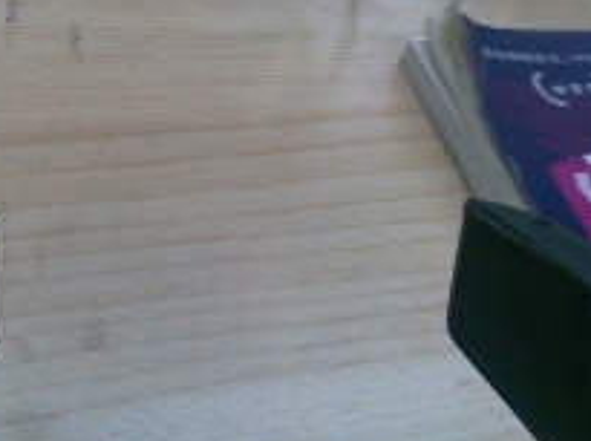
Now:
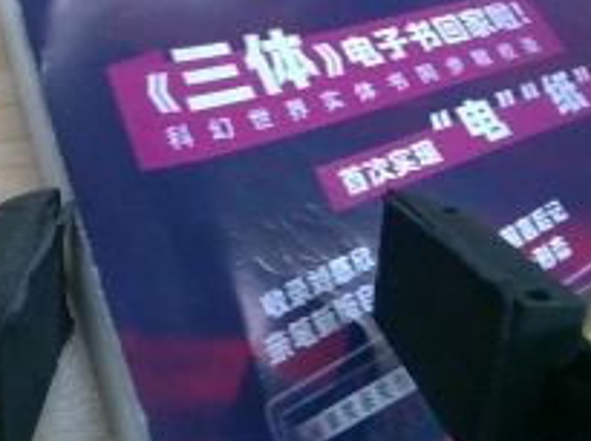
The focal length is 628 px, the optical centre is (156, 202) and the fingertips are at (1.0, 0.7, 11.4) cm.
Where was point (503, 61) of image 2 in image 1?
out of view
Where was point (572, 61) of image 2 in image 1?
out of view
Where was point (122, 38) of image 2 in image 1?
[549, 146]
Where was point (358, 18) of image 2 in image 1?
out of view
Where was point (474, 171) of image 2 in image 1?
out of view
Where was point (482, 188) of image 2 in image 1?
out of view
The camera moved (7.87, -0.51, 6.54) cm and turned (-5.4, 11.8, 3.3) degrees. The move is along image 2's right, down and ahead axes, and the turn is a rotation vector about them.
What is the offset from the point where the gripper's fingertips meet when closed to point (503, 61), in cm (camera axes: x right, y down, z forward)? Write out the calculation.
Match in image 1: out of view, so can't triangulate
Estimated depth: about 15.6 cm
Right of the camera = (x - centre x) * depth / focal length = (503 - 156) * 15.6 / 628 = 8.6 cm
Down from the camera = (y - centre y) * depth / focal length = (61 - 202) * 15.6 / 628 = -3.5 cm
Offset = (right, down, depth) - fingertips = (8.6, -3.5, 15.6) - (1.0, 0.7, 11.4) = (7.6, -4.2, 4.2) cm
If I closed now, would that point be between the fingertips? no
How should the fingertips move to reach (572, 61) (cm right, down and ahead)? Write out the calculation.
Match in image 1: out of view, so can't triangulate
Estimated depth: about 16.3 cm
Right of the camera = (x - centre x) * depth / focal length = (572 - 156) * 16.3 / 628 = 10.8 cm
Down from the camera = (y - centre y) * depth / focal length = (61 - 202) * 16.3 / 628 = -3.7 cm
Offset = (right, down, depth) - fingertips = (10.8, -3.7, 16.3) - (1.0, 0.7, 11.4) = (9.8, -4.4, 4.9) cm
If I closed now, would that point be between the fingertips? no
